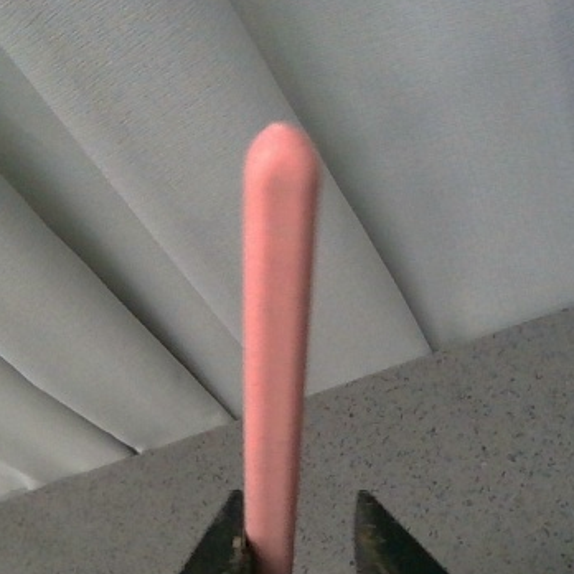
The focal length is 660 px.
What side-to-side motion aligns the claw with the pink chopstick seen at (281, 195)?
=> Left by 0.3 centimetres
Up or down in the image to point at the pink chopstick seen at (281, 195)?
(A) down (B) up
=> B
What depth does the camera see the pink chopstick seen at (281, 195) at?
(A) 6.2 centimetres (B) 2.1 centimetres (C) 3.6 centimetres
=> A
